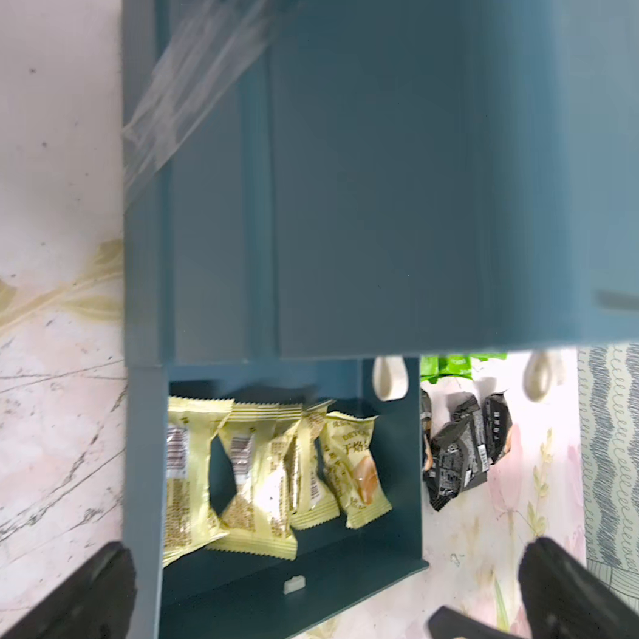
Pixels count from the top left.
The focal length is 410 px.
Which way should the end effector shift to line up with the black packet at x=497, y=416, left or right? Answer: Right.
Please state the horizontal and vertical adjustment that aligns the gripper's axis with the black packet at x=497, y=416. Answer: Right by 18.3 centimeters, then down by 19.0 centimeters.
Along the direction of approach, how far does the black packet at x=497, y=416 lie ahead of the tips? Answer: 29.7 centimeters.
